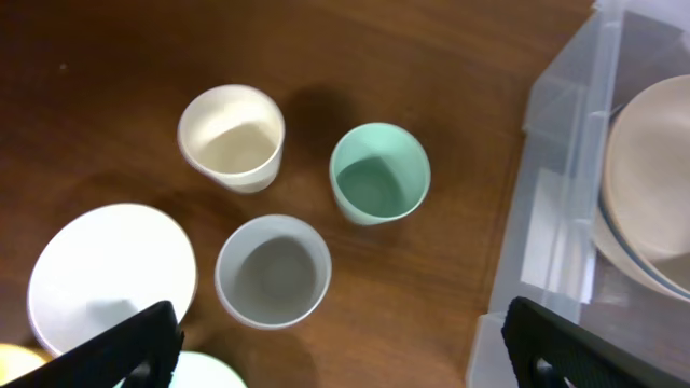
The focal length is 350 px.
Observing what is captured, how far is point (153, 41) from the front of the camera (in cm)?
38.3

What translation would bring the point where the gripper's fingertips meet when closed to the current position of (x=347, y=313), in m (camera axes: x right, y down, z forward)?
(0.002, 0.075, 0.227)

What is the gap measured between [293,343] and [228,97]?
0.219 metres

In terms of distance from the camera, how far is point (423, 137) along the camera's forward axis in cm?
37.8

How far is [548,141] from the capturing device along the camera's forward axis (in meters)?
0.324

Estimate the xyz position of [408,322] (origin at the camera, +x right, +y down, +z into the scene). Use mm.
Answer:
(57, 118, 324)

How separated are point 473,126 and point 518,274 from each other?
16.3 cm

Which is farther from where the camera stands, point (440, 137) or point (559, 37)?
point (559, 37)

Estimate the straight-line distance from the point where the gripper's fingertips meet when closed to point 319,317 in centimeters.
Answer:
23.8

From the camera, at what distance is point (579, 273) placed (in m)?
0.222

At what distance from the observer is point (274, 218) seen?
257 mm

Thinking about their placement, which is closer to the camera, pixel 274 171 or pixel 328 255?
pixel 328 255

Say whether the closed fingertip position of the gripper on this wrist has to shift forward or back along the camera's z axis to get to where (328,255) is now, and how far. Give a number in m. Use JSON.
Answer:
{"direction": "forward", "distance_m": 0.158}

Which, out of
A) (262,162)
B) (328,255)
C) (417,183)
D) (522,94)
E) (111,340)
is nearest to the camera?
(111,340)

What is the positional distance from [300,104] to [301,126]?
0.089 ft

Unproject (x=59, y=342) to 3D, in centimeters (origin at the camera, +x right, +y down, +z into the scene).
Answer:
(-21.6, 11.1, 26.2)

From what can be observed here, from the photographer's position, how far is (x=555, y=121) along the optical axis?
31.7cm

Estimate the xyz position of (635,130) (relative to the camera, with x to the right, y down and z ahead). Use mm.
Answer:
(307, -68, 367)

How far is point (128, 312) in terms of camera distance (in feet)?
0.990

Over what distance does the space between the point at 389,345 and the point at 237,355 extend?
135mm

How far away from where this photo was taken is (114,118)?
1.162 ft

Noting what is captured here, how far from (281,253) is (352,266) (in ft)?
0.220

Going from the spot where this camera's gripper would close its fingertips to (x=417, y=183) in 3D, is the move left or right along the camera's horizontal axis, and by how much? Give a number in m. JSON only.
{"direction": "right", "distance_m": 0.060}

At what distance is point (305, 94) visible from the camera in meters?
0.380

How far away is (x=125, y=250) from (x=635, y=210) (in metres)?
0.511

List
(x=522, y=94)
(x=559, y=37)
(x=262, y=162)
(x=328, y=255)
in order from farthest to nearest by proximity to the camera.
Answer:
1. (x=559, y=37)
2. (x=522, y=94)
3. (x=262, y=162)
4. (x=328, y=255)

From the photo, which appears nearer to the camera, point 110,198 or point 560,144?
point 560,144
